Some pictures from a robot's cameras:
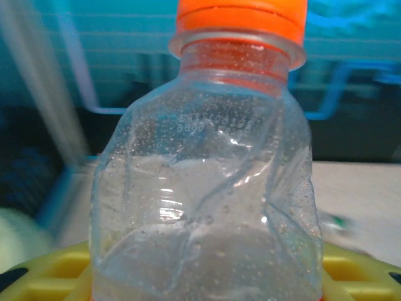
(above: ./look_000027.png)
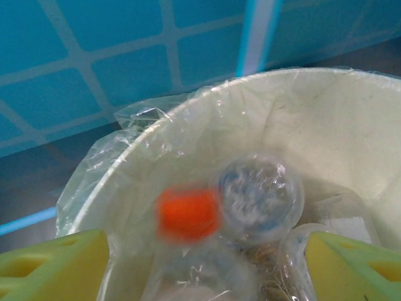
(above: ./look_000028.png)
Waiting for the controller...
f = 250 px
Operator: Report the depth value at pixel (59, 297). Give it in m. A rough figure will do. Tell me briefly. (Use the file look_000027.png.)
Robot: About 0.06 m.
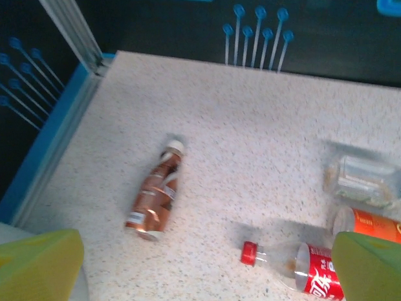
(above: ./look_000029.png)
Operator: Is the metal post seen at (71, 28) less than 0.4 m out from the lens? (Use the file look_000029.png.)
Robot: No.
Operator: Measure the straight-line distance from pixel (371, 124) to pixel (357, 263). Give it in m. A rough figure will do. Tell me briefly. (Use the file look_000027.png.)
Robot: Looks like 0.71 m.
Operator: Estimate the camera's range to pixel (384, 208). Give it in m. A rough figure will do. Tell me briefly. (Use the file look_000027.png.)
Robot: Its depth is about 0.60 m.
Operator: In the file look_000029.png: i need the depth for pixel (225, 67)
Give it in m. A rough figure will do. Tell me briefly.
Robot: Roughly 0.54 m from the viewpoint.
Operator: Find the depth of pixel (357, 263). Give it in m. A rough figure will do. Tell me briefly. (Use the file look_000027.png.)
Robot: I'd say 0.07 m.
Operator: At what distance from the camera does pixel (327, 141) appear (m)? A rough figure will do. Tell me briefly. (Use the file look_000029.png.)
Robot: Somewhere near 0.44 m.
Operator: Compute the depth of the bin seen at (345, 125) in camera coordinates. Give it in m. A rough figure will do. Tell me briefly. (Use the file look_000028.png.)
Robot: Approximately 0.18 m.
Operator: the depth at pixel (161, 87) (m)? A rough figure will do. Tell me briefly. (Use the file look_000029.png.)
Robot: Close to 0.52 m.
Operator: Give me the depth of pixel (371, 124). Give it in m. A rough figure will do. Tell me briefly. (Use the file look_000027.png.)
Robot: 0.64 m.
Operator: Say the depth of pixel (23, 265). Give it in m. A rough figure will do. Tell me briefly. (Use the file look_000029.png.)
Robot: Around 0.07 m.
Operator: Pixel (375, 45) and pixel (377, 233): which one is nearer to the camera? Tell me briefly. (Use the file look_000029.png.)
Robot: Pixel (377, 233) is closer to the camera.
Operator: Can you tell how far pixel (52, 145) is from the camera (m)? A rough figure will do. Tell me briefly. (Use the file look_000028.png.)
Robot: Around 0.14 m.
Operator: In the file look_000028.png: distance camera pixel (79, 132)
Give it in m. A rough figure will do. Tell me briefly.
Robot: The camera is 0.14 m from pixel (79, 132).
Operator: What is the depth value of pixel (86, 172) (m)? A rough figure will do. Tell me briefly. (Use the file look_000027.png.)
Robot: I'd estimate 0.71 m.
